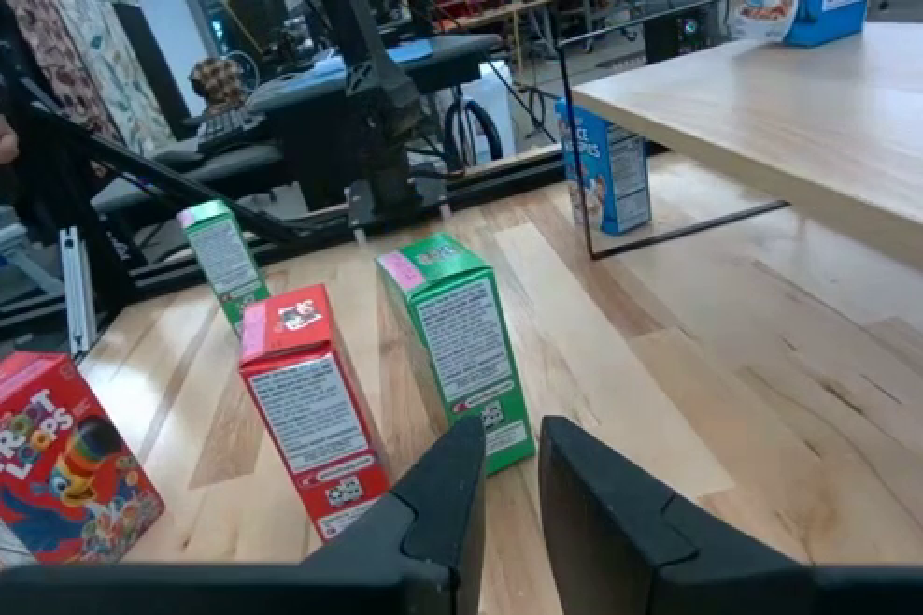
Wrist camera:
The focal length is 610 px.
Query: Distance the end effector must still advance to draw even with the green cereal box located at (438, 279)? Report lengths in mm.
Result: 184 mm.
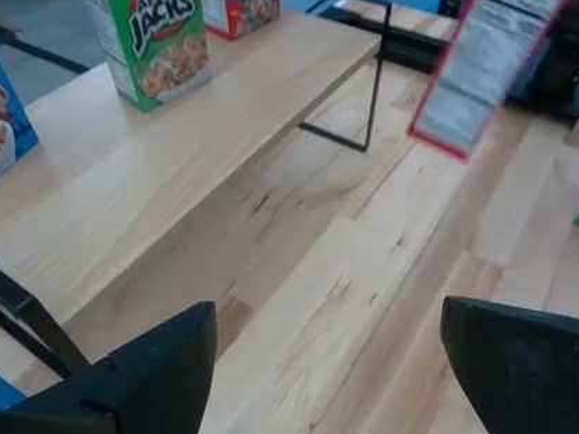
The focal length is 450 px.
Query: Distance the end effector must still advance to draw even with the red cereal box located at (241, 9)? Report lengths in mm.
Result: 383 mm.
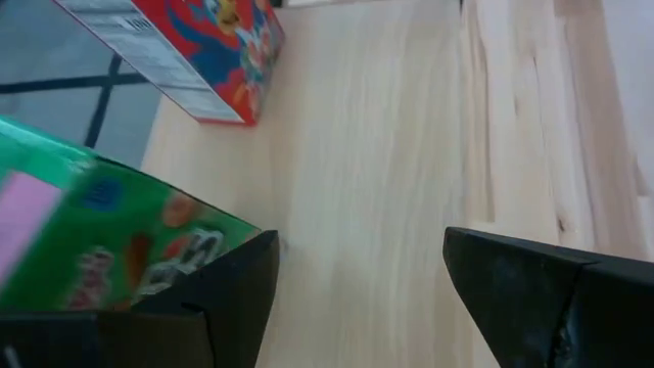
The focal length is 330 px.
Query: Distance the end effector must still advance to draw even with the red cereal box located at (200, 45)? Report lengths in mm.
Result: 71 mm.
